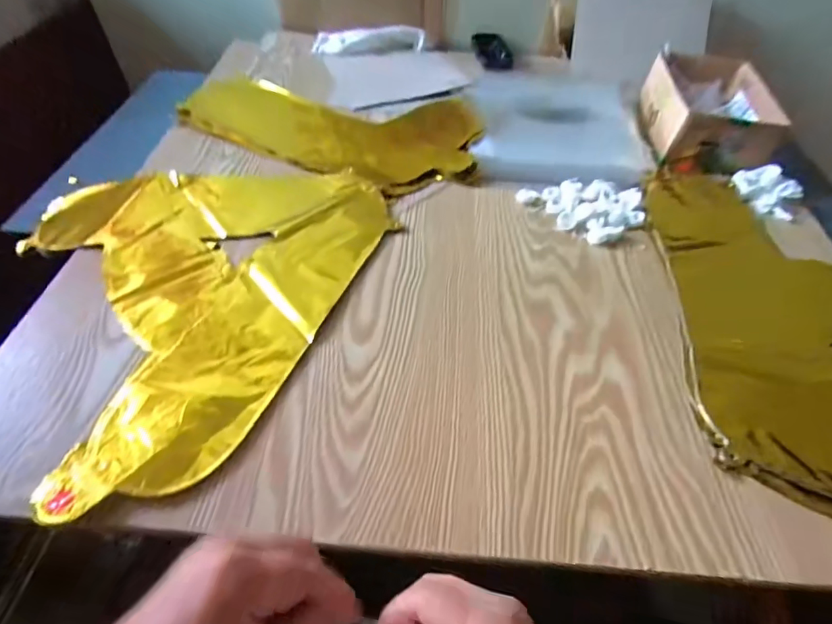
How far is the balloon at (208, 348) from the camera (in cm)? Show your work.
Endpoints: (19, 244), (378, 244)
Physical size ~ 34.4 cm
Apparent size = 378 - 19 = 359 px
Focal length ~ 470 px
Depth = focal length * physical size / apparent size = 470 * 34.4 / 359 = 45.0 cm
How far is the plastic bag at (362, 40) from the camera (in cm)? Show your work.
Endpoints: (313, 44), (426, 37)
Physical size ~ 18.9 cm
Apparent size = sqrt((426 - 313)**2 + (44 - 37)**2) = 113 px
Depth = focal length * physical size / apparent size = 470 * 18.9 / 113 = 78.6 cm
